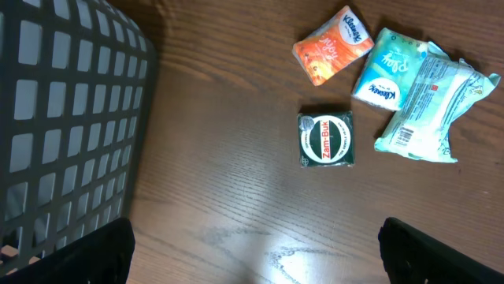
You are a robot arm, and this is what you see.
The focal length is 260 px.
**Question:** Suppose something hits the orange Kleenex pack @ (340, 42) on the side next to the white-green wipes pack @ (450, 86). Does the orange Kleenex pack @ (340, 42) move left or right in the image?
**Answer:** Left.

**Question:** In the horizontal range covered by the orange Kleenex pack @ (340, 42) and the white-green wipes pack @ (450, 86), is the orange Kleenex pack @ (340, 42) at the right or left end?
**Answer:** Left.

